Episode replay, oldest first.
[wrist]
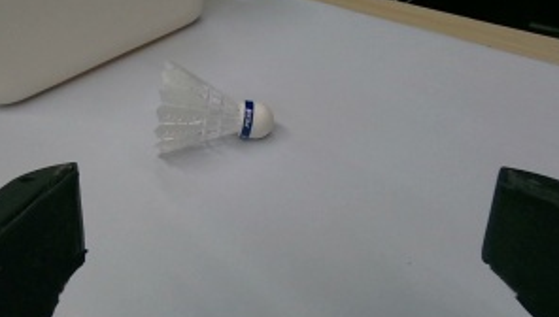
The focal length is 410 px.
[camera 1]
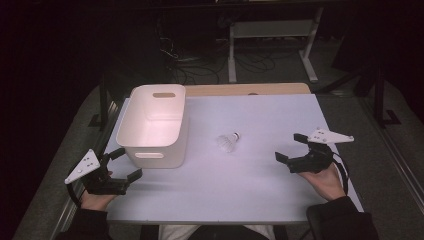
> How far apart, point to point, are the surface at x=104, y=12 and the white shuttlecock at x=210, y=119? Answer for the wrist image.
16.4 cm
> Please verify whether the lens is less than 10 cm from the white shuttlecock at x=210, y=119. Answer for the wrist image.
No
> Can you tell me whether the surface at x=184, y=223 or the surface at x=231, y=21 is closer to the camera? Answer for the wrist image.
The surface at x=184, y=223
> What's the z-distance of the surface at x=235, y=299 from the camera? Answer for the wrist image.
19.4 cm
